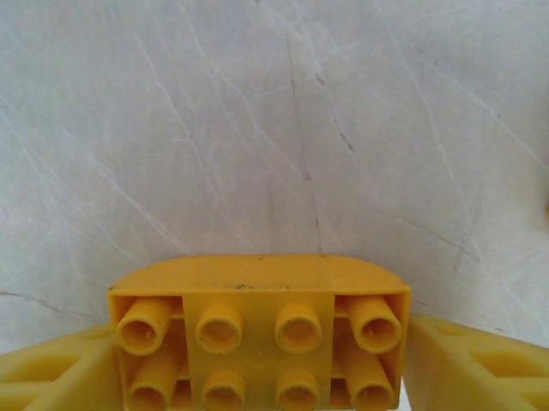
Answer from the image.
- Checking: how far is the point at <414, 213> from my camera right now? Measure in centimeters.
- 8 cm.
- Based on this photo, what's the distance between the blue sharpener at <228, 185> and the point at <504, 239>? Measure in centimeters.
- I can't spot any blue sharpener.
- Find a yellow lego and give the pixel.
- <257, 291>
